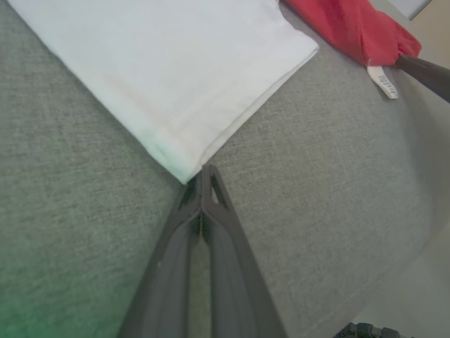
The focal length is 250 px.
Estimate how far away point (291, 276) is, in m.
0.107
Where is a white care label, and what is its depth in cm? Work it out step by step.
Pixel: (375, 70)
Edges: (372, 66), (394, 98)
Apparent span = √((394 − 372)² + (98 − 66)²) = 39 px
Actual span ≈ 3.1 cm
Distance = focal length × actual span / apparent span = 250 × 3.1 / 39 = 19.9 cm
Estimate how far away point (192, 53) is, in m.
0.118
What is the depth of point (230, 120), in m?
0.114
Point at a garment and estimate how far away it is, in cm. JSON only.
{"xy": [181, 47], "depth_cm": 11.6}
